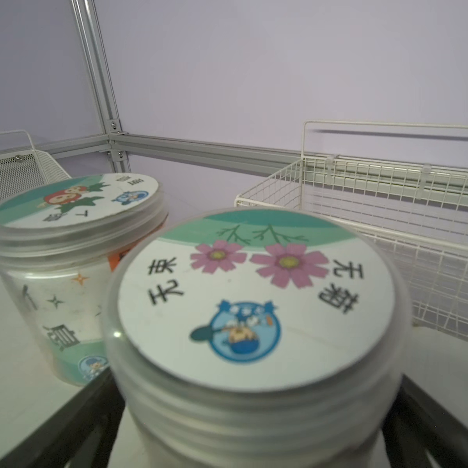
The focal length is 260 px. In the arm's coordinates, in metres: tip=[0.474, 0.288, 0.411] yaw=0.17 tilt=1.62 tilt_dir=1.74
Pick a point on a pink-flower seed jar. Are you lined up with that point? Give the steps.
Pink-flower seed jar: pixel (256, 291)
Going straight down, the gripper lands at: (247, 378)
Offset right in the image ~ 0.004 m
Offset up in the image ~ -0.014 m, after correcting for the viewing angle (in raw pixels, the point is above the landing spot)
Image right, in the arm's axes = (cos(yaw), sin(yaw)) = (cos(0.17), sin(0.17)) = (0.986, 0.169)
Image up, in the arm's axes = (-sin(yaw), cos(yaw)) = (-0.169, 0.986)
Move = offset right * image right + offset up * image up = 0.004 * (0.986, 0.169) + (-0.014) * (-0.169, 0.986) = (0.006, -0.013) m
Target = tip + move = (0.474, 0.288) + (0.006, -0.013) = (0.480, 0.275) m
Length of the move = sqrt(0.006**2 + (-0.013)**2) = 0.014 m
Lined up (within 0.02 m)? 0.014 < 0.02, so yes
